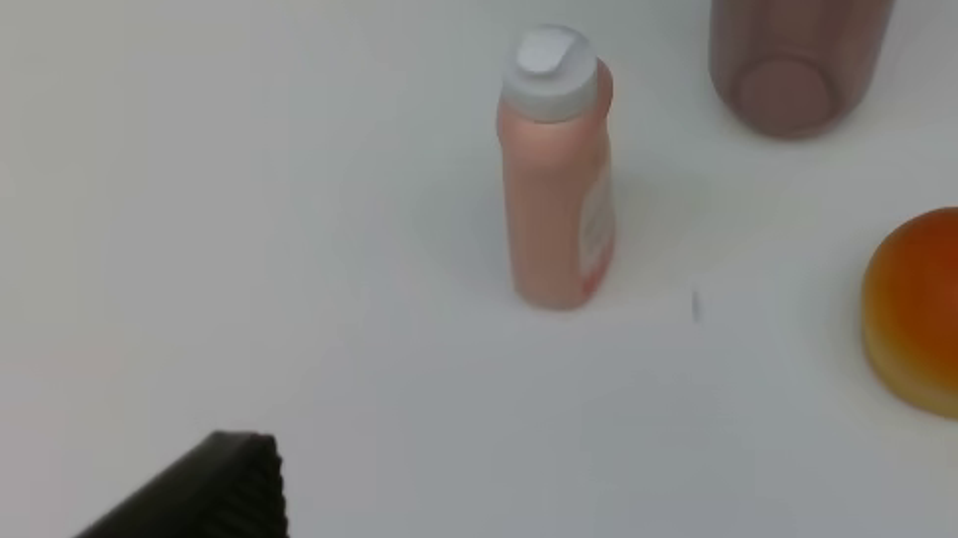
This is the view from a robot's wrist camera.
Operator: How far forward until the jaws are level with the pink bottle? Roughly is fine.
Robot: roughly 221 mm
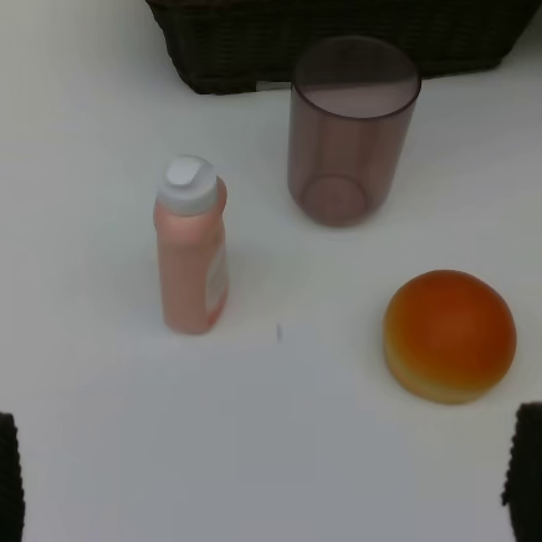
Operator: How far forward until the jaws are level with the dark basket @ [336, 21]? Roughly is fine.
Robot: roughly 400 mm
